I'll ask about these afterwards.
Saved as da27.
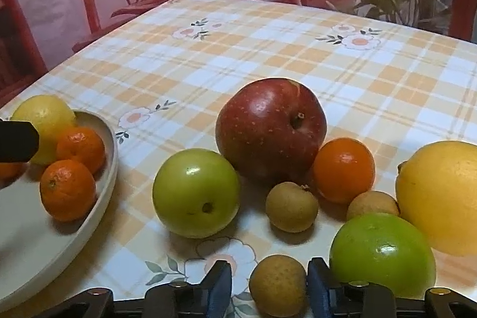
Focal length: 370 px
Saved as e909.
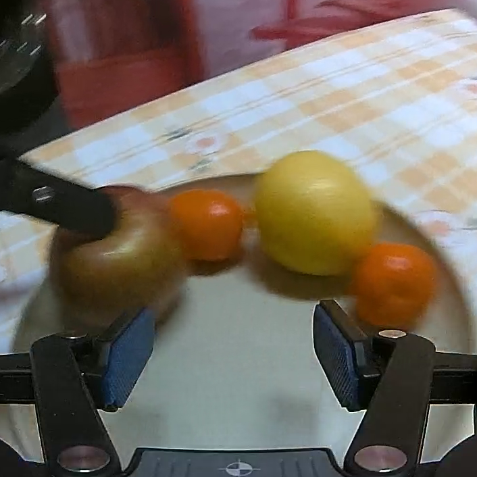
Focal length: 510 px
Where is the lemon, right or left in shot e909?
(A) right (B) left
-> A
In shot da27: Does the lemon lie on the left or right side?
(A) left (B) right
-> B
